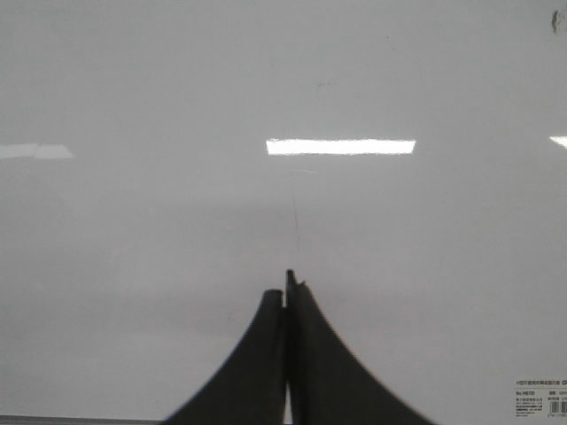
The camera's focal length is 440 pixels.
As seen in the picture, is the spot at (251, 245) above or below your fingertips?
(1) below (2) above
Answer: 2
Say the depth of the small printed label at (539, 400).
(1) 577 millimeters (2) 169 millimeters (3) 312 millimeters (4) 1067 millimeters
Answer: 3
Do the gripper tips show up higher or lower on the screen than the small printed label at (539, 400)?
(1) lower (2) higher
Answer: 2
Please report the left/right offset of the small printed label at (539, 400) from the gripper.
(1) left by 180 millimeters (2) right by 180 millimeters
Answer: 2
